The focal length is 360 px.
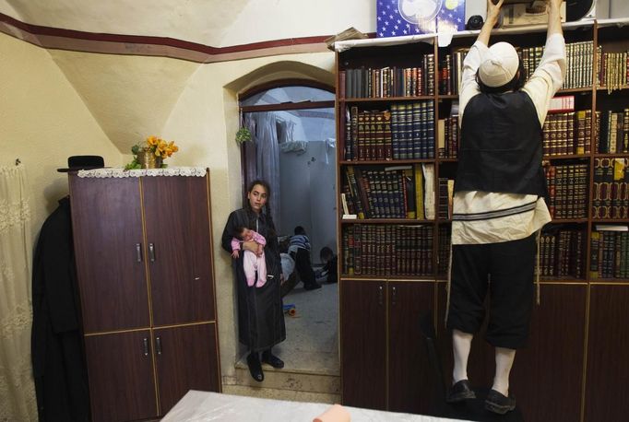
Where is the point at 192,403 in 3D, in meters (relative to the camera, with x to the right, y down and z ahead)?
(-0.41, 0.64, 1.21)

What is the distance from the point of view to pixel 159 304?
2.31m

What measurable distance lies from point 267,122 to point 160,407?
3.30 meters

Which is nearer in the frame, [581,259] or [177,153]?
[581,259]

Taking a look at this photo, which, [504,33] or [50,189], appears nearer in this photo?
[504,33]

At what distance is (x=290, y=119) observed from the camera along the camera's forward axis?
5.58 metres

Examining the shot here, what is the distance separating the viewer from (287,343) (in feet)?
10.0

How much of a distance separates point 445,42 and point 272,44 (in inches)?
44.2

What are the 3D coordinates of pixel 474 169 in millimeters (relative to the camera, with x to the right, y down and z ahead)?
(650, -170, 1470)

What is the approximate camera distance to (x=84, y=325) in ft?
7.29

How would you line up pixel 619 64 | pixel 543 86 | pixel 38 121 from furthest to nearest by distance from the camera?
pixel 38 121 > pixel 619 64 > pixel 543 86

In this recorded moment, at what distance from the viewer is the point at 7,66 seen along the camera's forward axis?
209 centimetres

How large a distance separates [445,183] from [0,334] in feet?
8.58

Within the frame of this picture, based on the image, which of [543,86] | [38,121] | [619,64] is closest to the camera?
[543,86]

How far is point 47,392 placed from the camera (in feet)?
7.16

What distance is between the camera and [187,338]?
237 cm

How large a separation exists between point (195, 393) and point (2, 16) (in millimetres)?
2352

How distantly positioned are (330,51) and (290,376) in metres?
2.26

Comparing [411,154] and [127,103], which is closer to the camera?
[411,154]

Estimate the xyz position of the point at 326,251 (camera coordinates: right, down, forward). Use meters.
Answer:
(0.18, 0.58, 5.26)

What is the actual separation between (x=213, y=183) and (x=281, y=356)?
4.69 ft

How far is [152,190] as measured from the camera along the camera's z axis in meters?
2.24

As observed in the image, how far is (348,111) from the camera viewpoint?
219cm
